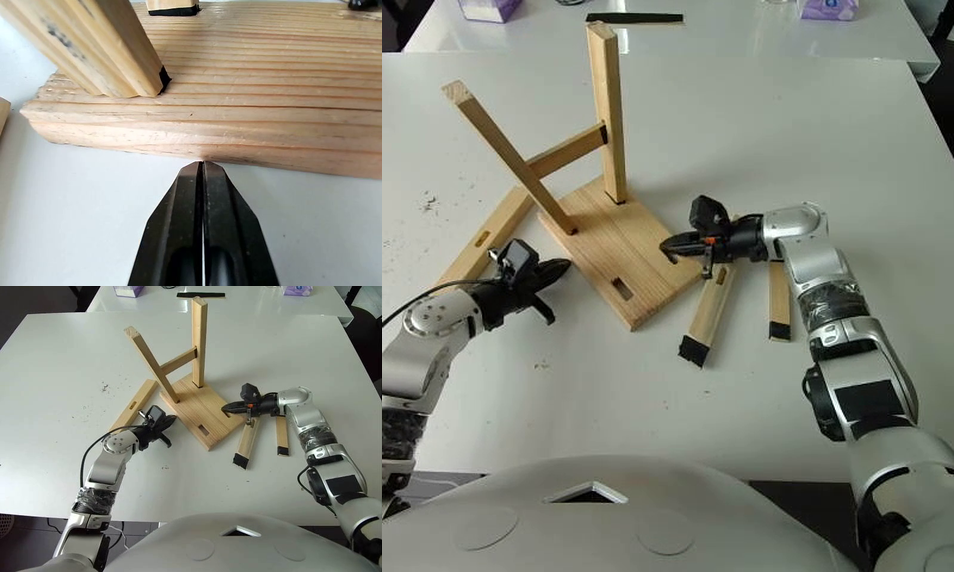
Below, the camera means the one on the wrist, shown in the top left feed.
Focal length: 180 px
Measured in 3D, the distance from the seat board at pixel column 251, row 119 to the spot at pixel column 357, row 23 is 12.8 centimeters.
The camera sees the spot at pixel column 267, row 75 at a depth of 9.9 centimeters.
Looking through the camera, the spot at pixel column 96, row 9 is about 6.7 centimeters away.
